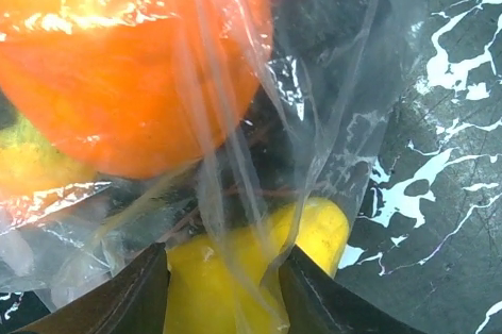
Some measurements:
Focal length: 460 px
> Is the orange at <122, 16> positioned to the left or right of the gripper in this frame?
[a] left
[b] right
[a]
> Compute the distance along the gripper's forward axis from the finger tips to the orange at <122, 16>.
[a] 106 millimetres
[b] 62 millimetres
[b]
